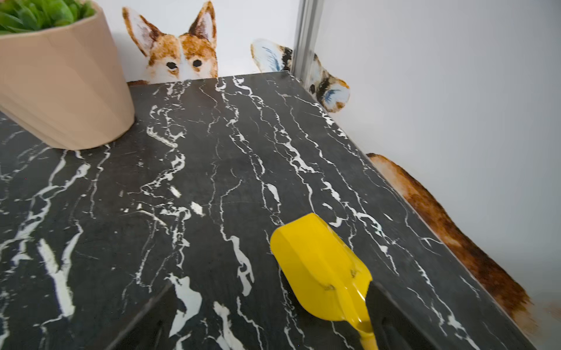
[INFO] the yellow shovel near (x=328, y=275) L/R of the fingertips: right
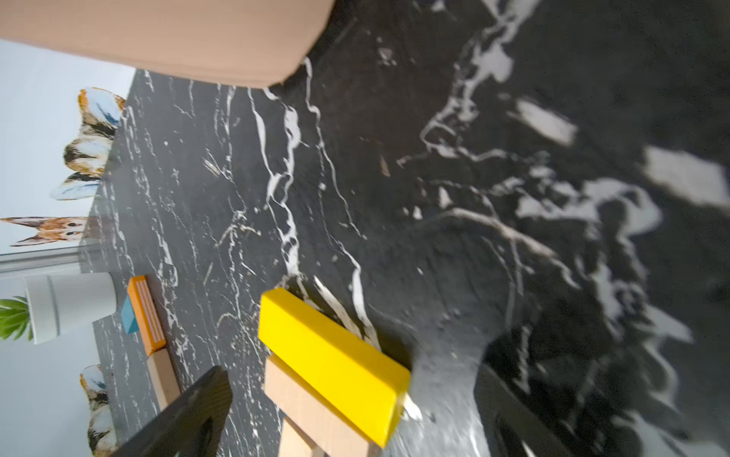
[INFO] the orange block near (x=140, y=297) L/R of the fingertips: left
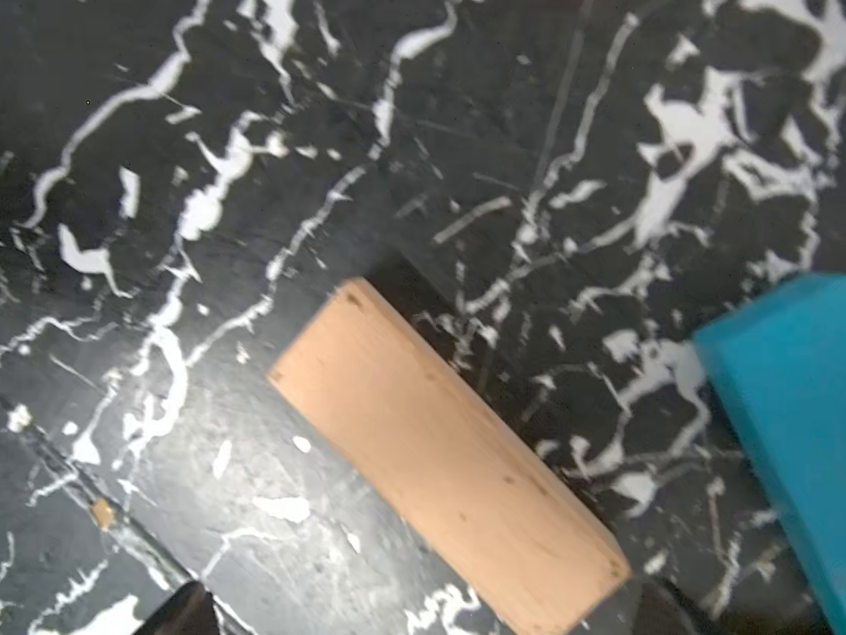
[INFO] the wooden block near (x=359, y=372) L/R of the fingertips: left
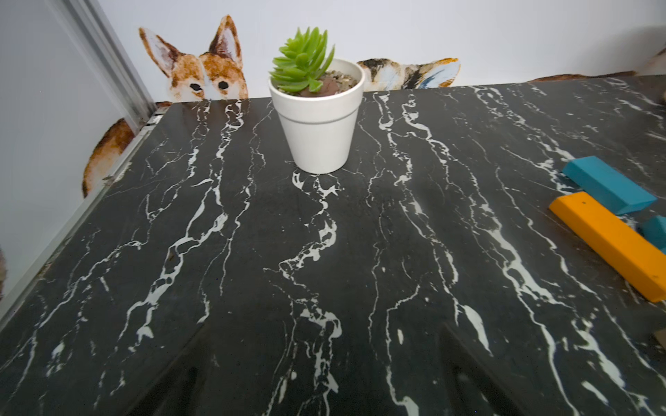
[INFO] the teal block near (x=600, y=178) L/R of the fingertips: right
